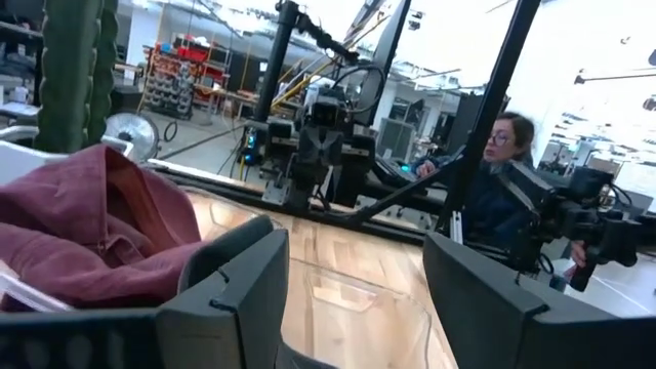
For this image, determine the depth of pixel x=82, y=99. 37.6 cm, roughly.
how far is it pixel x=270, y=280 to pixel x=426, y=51 approx 417.7 cm
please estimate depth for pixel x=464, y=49 About 373.9 cm.
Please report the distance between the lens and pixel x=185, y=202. About 43.1 cm.
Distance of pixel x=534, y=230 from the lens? 86.7 cm from the camera.
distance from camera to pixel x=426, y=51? Approximately 378.5 cm.
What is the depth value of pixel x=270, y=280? 8.0 cm or so.
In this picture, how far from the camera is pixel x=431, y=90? About 390.5 cm from the camera.
